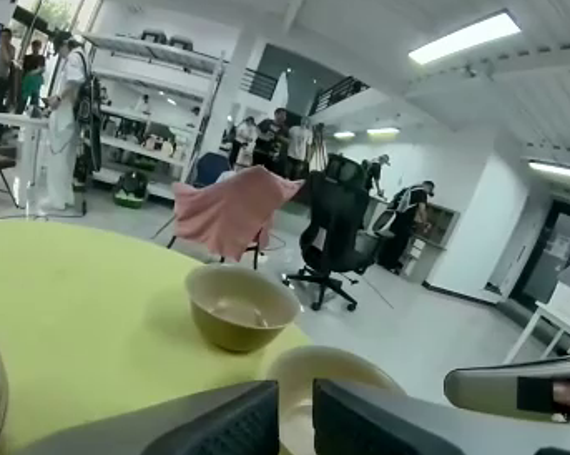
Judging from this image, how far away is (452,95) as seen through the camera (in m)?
3.130

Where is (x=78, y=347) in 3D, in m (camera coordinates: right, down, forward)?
(-0.174, 0.096, 0.163)

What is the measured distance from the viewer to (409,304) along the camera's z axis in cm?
273.9

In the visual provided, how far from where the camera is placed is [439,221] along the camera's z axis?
3.741 meters

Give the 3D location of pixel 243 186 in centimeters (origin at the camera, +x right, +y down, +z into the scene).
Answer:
(-22.8, -22.6, 138.4)

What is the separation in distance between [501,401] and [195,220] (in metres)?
1.606

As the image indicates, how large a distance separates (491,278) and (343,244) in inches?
192.99

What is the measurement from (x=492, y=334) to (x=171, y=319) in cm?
409.3

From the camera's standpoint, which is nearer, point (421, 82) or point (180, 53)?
point (180, 53)

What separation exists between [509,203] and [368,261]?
12.467 ft

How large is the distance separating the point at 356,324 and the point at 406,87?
150.27 inches

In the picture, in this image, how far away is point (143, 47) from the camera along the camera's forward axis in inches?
102.73

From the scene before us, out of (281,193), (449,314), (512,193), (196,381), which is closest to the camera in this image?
(196,381)

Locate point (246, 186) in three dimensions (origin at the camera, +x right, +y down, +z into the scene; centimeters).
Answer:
(-21.1, -22.6, 138.7)

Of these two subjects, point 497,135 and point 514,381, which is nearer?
point 514,381

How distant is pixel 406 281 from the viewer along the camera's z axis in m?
3.646

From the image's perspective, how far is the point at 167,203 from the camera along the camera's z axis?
3242 mm

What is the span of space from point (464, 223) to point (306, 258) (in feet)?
10.096

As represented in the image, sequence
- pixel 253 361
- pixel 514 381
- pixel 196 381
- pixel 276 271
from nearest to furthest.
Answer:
pixel 514 381 → pixel 196 381 → pixel 253 361 → pixel 276 271

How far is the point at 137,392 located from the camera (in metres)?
0.151

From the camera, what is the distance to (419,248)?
12.126 ft

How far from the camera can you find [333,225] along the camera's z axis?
175.0 cm

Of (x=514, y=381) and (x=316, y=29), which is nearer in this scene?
(x=514, y=381)
